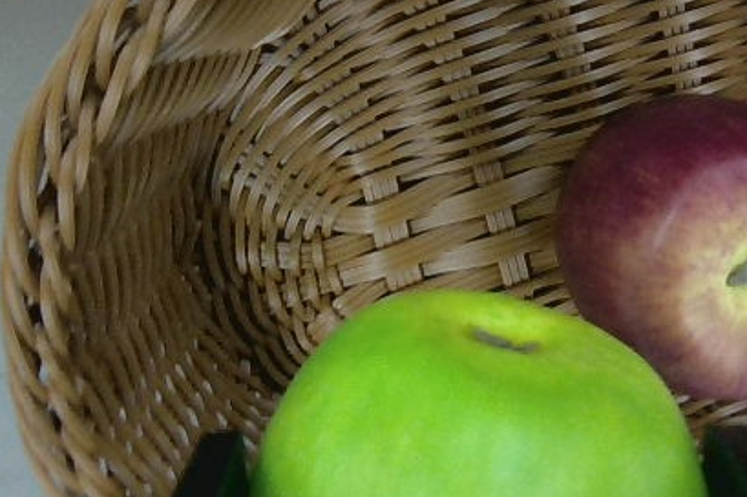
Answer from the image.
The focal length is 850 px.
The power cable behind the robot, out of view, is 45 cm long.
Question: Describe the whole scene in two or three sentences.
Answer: A green apple sits at the bottom of the view, with a dark red apple partly cut off at the right edge. Behind them is a tan woven basket with a braided rim, resting on a grey surface. Dark gripper fingers show at the bottom on either side of the green apple.

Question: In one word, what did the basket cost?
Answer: Unknown

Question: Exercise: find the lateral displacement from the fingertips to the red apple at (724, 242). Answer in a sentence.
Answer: Relative to the jaws, the side-to-side position of the red apple at (724, 242) is 59 mm right.

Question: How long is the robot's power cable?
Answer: 45 cm

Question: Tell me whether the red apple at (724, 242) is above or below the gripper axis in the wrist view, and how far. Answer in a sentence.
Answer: In the gripper frame, the vertical correction needed to align with the red apple at (724, 242) is 34 mm up.

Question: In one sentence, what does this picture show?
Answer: It shows a close view of a green apple and a dark red apple with a woven tan basket, with dark gripper fingers at the bottom edge.

